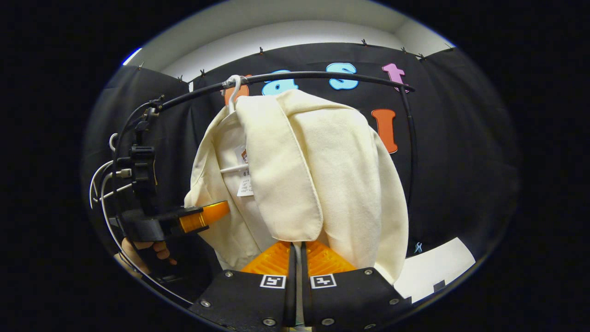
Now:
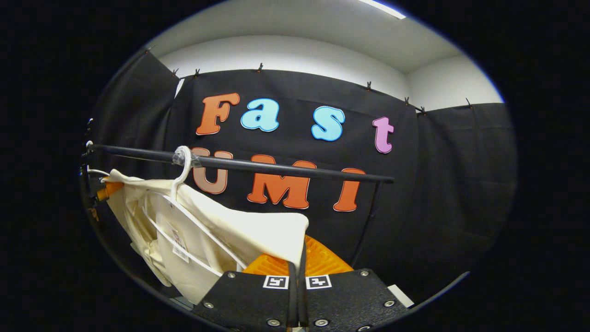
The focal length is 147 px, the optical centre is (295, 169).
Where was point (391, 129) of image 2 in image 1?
[401, 72]
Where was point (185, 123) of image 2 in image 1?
[209, 114]
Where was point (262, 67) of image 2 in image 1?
[262, 50]
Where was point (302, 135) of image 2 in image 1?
[323, 90]
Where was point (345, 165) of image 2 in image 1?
[373, 107]
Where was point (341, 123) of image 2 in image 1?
[354, 73]
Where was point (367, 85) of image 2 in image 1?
[362, 42]
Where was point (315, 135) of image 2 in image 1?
[335, 87]
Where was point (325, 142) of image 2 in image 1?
[346, 91]
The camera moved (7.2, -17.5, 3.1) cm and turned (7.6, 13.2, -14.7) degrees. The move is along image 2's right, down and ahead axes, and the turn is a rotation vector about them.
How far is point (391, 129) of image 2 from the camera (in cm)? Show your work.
In image 1: (401, 72)
Lens distortion: too large to triangulate
Depth by eye ~ 85.8 cm
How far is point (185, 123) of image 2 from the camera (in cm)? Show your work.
In image 1: (209, 114)
Lens distortion: too large to triangulate
Depth by eye ~ 84.1 cm
